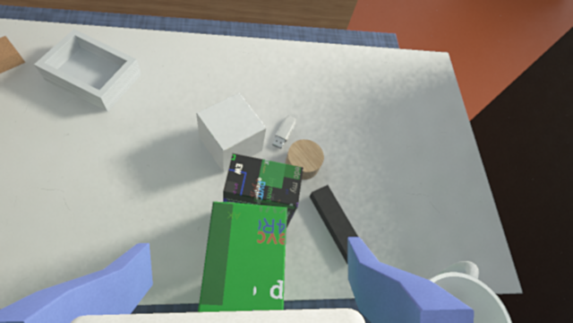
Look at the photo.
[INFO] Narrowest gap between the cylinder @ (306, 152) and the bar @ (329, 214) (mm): 18 mm
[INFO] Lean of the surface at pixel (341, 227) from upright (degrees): 90 deg
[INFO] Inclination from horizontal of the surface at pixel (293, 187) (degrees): 0 deg
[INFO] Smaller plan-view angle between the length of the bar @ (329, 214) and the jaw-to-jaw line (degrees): 64 deg
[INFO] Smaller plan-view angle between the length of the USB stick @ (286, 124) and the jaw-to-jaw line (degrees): 65 deg
